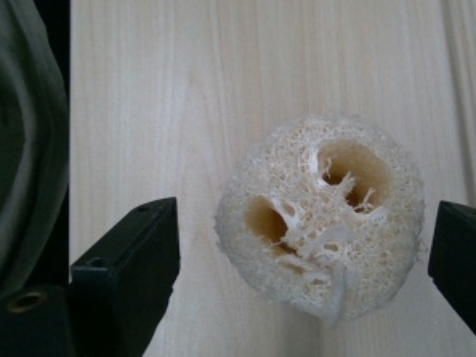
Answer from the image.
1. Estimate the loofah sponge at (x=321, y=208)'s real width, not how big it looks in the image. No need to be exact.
about 6 cm
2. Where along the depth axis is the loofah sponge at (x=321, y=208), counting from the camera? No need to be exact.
about 10 cm
